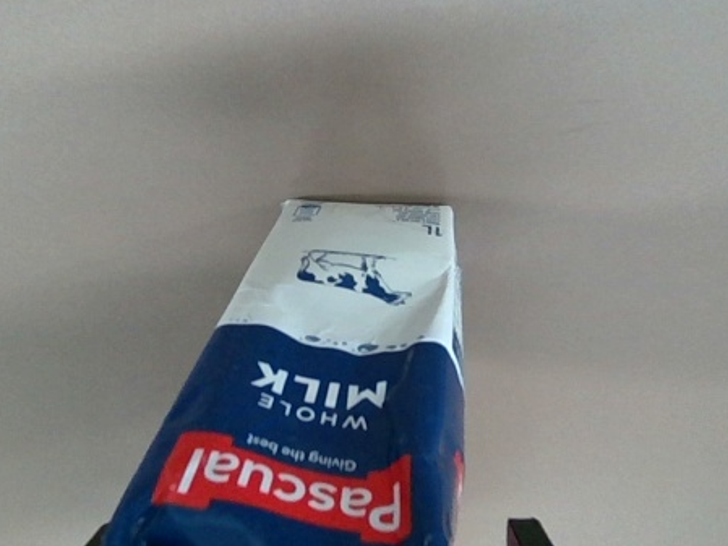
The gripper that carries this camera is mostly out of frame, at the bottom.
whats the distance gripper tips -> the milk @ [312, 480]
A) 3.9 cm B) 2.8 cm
A
